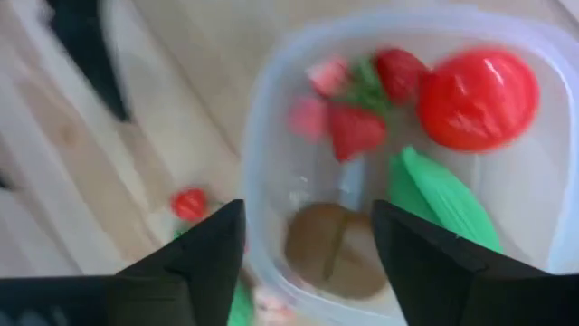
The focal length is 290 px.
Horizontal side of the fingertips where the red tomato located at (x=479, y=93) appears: right
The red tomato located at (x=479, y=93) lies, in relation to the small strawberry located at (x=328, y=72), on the right side of it in the image.
